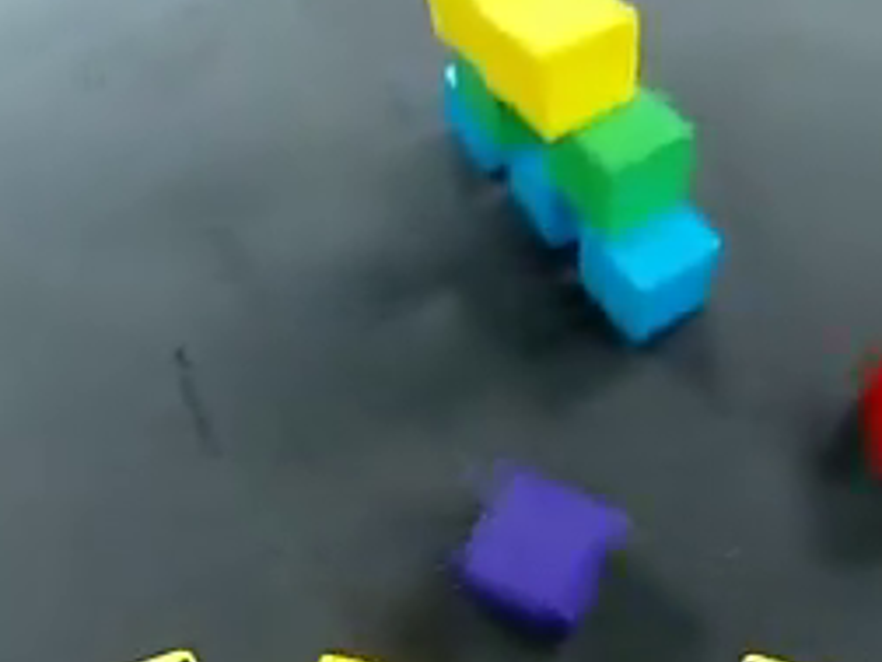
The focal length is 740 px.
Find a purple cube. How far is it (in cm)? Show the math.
Pixel: (544, 537)
Opposite edges: (508, 614), (569, 492)
Size in pixels = sqrt((569 - 508)^2 + (614 - 492)^2) = 136 px
Actual size: about 3.3 cm
Depth = focal length * actual size / size in pixels = 740 * 3.3 / 136 = 18.0 cm
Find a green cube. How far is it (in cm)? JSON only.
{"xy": [621, 169], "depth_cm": 18.2}
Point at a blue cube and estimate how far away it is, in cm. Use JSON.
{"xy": [652, 274], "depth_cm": 19.9}
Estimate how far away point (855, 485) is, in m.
0.20
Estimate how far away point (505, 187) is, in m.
0.26
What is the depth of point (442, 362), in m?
0.23
